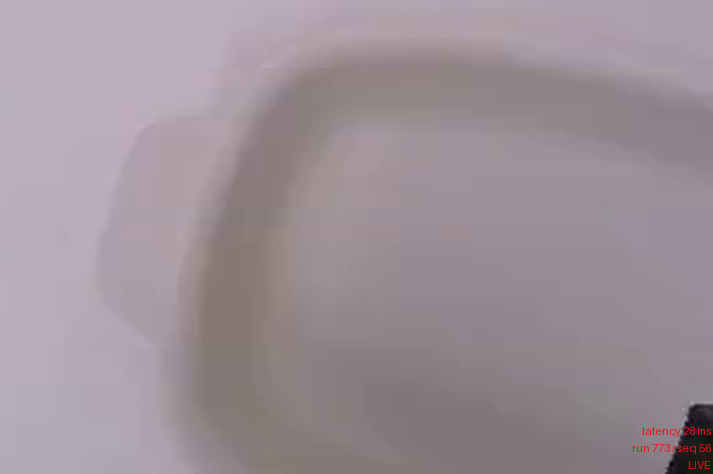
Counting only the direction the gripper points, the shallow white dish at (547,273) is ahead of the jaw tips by 14.5 centimetres.
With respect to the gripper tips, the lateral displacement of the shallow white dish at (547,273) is 8.3 centimetres to the right.
